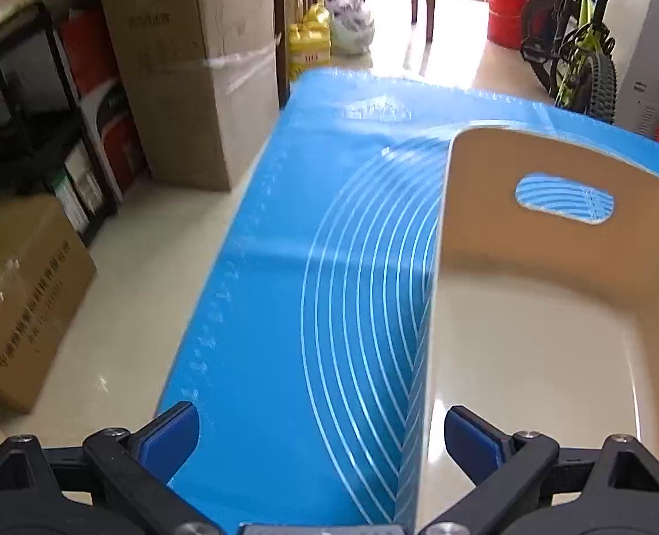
Is it the spot at pixel <509, 135> or the spot at pixel <59, 34> that's closer to the camera? Format: JSON
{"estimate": "spot at pixel <509, 135>"}

Estimate the camera's range to the spot at pixel <655, 309>. [inches] Format: JSON
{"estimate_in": 10.1}

Between the spot at pixel <509, 135> and the spot at pixel <144, 4>, how far is it, in inches? Format: JSON
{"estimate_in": 31.3}

What's nearer the camera in this picture, the spot at pixel <229, 467> or the spot at pixel <562, 55>? Format: JSON
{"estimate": "spot at pixel <229, 467>"}

distance camera the spot at pixel <144, 4>
[inches] Format: JSON
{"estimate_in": 27.2}

Estimate, in the real 3D scene, the distance from the spot at pixel <655, 309> to the spot at pixel <562, 55>. [inches] Format: JSON
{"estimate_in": 36.5}

